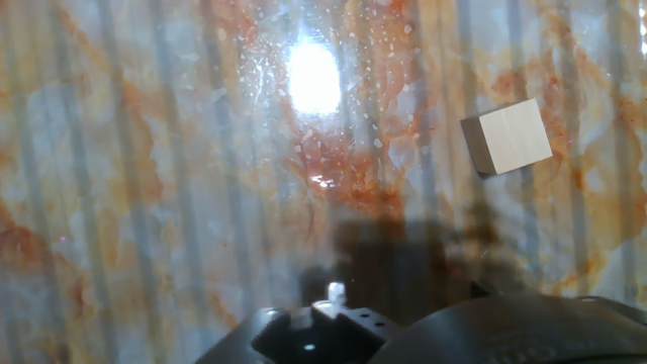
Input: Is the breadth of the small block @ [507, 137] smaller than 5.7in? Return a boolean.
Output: true
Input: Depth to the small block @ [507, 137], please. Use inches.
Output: 15in
